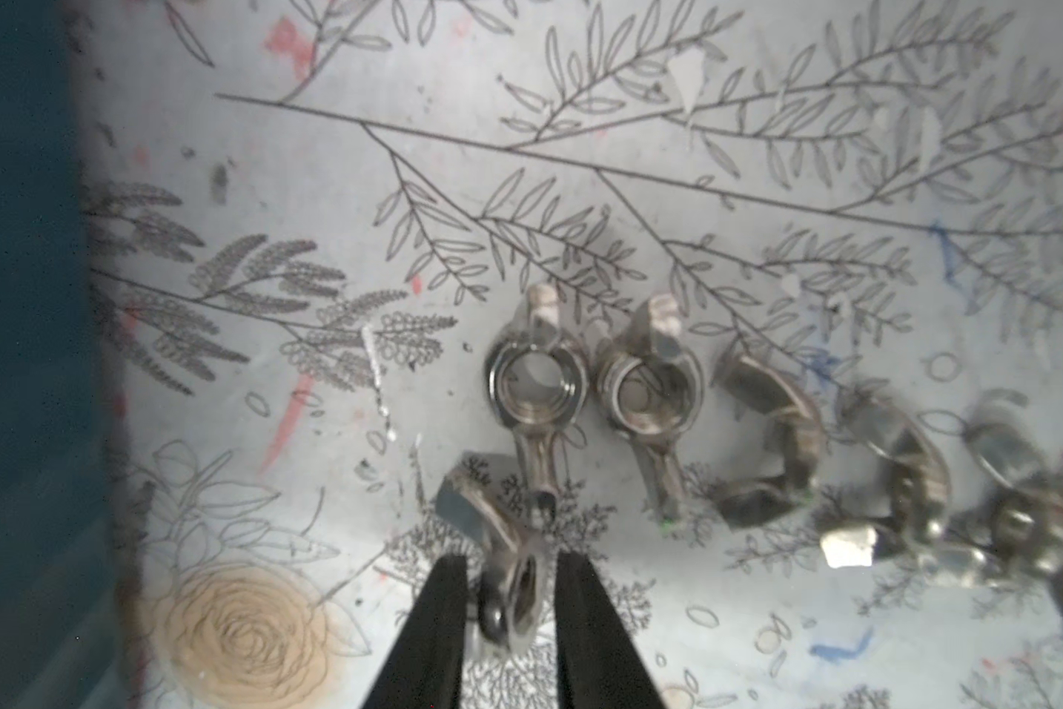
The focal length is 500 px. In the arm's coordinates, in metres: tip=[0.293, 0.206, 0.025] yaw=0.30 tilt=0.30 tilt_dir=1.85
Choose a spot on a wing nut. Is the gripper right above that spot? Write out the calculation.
Wing nut: pixel (509, 592)
Spot straight below the gripper: (512, 583)
Offset right in the image ≈ 0.000 m
Offset up in the image ≈ 0.000 m
Image right, in the arm's axes = (cos(yaw), sin(yaw)) = (cos(0.30), sin(0.30)) = (0.955, 0.296)
Image up, in the arm's axes = (-sin(yaw), cos(yaw)) = (-0.296, 0.955)
Move = offset right * image right + offset up * image up = 0.000 * (0.955, 0.296) + 0.000 * (-0.296, 0.955) = (0.000, 0.000) m
Goal = tip + move = (0.293, 0.206) + (0.000, 0.000) = (0.293, 0.206) m
Distance to move = sqrt(0.000^2 + 0.000^2) = 0.000 m
Lined up (within 0.02 m)? 0.000 < 0.02, so yes
